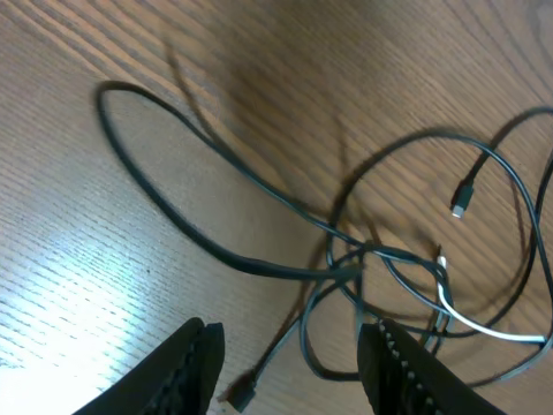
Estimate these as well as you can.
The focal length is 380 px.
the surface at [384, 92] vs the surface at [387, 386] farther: surface at [384, 92]
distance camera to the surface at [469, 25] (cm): 29.4
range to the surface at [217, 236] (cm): 26.4
